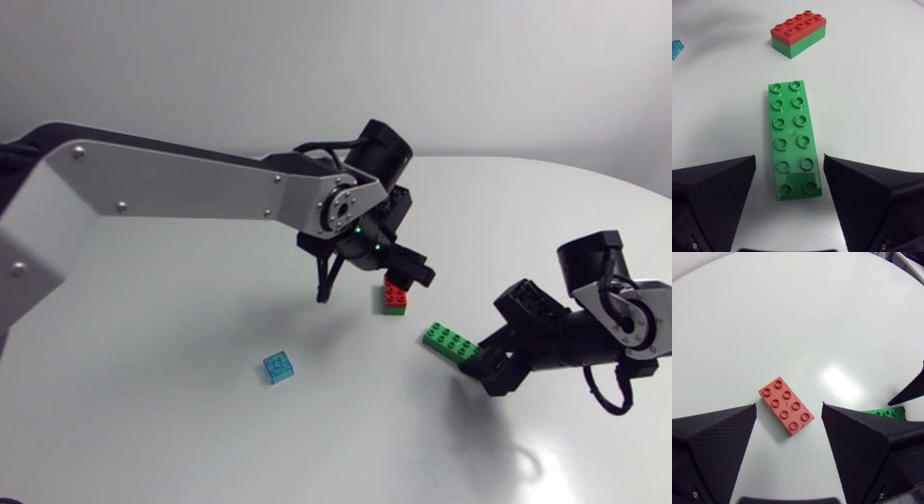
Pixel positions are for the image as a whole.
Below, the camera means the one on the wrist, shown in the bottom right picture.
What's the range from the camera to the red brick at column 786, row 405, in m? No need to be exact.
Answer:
approx. 0.17 m
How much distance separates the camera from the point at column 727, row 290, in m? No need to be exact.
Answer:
approx. 0.28 m
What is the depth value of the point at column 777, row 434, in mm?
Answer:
approx. 185 mm
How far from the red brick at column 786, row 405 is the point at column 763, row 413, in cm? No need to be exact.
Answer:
approx. 4 cm
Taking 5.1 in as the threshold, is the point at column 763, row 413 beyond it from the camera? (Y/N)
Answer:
Y
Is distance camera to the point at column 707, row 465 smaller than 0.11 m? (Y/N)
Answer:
Y
